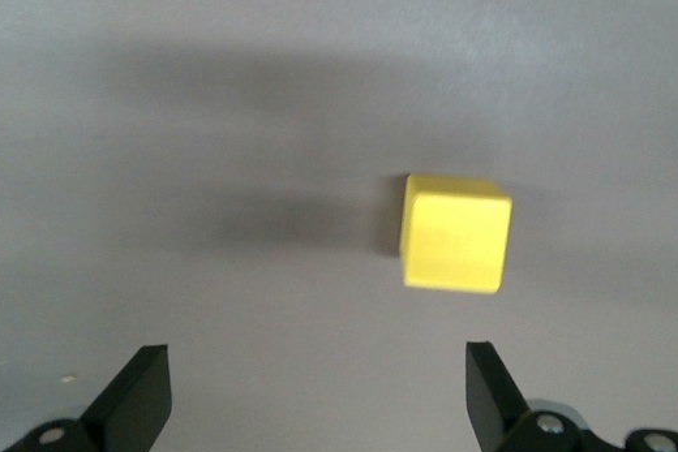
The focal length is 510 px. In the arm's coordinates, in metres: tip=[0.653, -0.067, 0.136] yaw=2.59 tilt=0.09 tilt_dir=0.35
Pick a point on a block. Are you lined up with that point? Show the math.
Block: pixel (455, 231)
Going straight down, the gripper lands at: (343, 226)
Offset right in the picture ≈ 0.058 m
Offset up in the picture ≈ 0.012 m
Picture right, in the arm's axes = (cos(yaw), sin(yaw)) = (cos(2.59), sin(2.59)) = (-0.852, 0.524)
Picture up, in the arm's axes = (-sin(yaw), cos(yaw)) = (-0.524, -0.852)
Move = offset right × picture right + offset up × picture up = 0.058 × (-0.852, 0.524) + 0.012 × (-0.524, -0.852) = (-0.056, 0.020) m
Target = tip + move = (0.653, -0.067) + (-0.056, 0.020) = (0.597, -0.047) m
Distance to move = √((-0.056)² + 0.020²) = 0.059 m
Lined up (within 0.02 m)? 0.059 ≥ 0.02, so no
